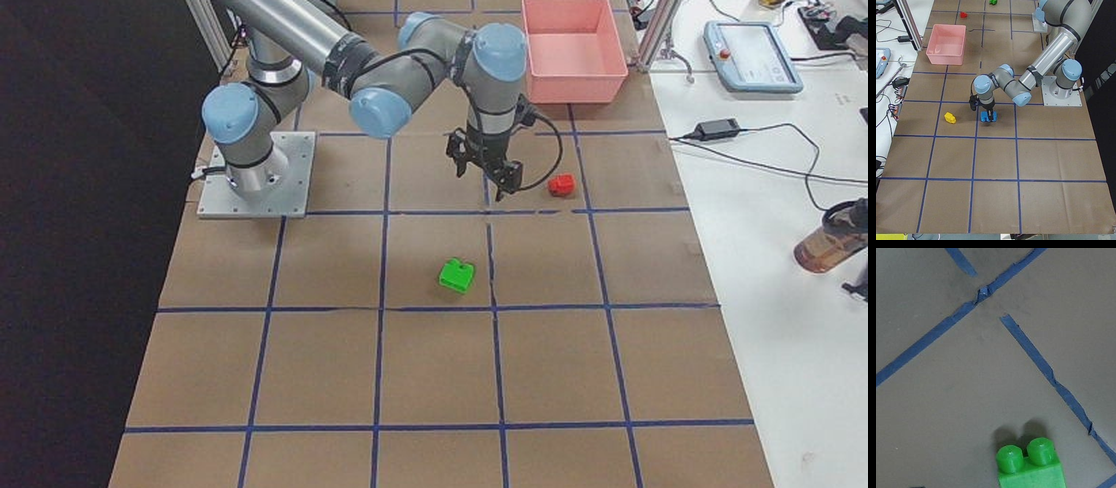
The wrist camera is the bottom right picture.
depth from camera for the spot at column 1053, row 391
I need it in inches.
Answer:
~13.3 inches
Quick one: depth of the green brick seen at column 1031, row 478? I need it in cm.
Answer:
~32.2 centimeters
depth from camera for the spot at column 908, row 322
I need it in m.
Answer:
~0.327 meters
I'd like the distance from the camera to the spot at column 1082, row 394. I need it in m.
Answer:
~0.339 meters
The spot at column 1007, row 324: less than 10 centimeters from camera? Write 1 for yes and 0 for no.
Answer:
0
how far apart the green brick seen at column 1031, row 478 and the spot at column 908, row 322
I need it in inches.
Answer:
~7.5 inches
